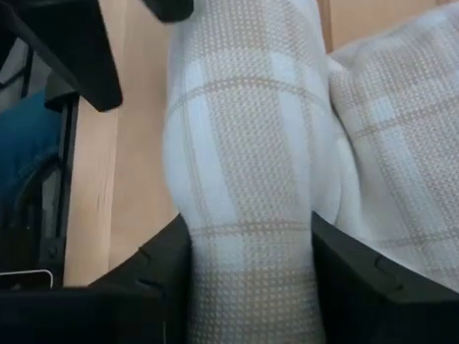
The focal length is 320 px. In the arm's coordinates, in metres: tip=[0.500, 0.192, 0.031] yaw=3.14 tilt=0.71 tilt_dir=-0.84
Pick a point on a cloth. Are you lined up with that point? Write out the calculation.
Cloth: pixel (374, 135)
Spot straight below the gripper: (253, 223)
Offset right in the image ≈ 0.036 m
Offset up in the image ≈ 0.039 m
Image right, in the arm's axes = (cos(yaw), sin(yaw)) = (cos(3.14), sin(3.14)) = (-1.000, 0.002)
Image up, in the arm's axes = (-sin(yaw), cos(yaw)) = (-0.002, -1.000)
Move = offset right × image right + offset up × image up = 0.036 × (-1.000, 0.002) + 0.039 × (-0.002, -1.000) = (-0.036, -0.039) m
New position = tip + move = (0.500, 0.192) + (-0.036, -0.039) = (0.464, 0.153) m
Distance to move = √((-0.036)² + (-0.039)²) = 0.053 m
Lined up (within 0.02 m)? 0.053 ≥ 0.02, so no
